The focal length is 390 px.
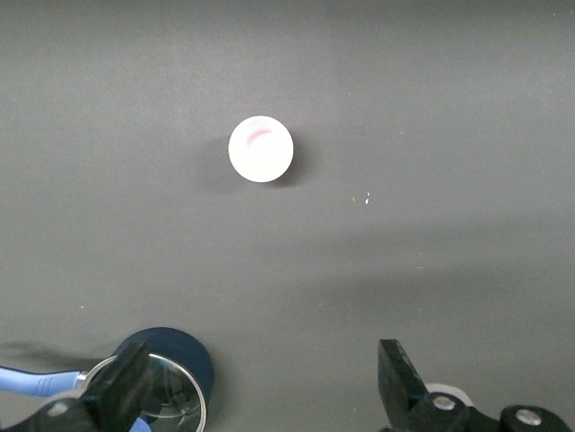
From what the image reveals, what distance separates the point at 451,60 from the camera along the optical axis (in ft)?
1.706

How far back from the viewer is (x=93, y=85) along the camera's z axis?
52.7 cm

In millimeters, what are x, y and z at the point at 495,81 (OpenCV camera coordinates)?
(282, -182, 524)

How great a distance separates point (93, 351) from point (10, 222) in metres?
0.225

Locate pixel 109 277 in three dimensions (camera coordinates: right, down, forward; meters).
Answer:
(-0.261, 0.091, 0.573)

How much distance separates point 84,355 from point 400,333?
1.585 ft

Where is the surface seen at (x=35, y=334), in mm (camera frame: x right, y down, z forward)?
(-381, 179, 589)

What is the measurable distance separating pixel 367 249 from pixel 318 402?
25.5 centimetres

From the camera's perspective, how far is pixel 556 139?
53.8 cm

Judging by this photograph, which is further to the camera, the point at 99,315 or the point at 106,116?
the point at 99,315

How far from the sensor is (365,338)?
59.0cm

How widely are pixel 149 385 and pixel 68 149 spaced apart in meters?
0.488

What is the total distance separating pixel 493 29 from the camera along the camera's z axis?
1.683 feet

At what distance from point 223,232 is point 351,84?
269 millimetres

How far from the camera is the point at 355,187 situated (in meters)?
0.551

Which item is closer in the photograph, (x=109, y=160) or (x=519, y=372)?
(x=109, y=160)

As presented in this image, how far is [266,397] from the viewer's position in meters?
0.607

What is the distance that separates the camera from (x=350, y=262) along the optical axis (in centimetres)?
57.0

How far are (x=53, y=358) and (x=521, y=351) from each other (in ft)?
2.362

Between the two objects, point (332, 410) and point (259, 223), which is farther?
point (332, 410)

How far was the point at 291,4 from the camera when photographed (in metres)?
0.509
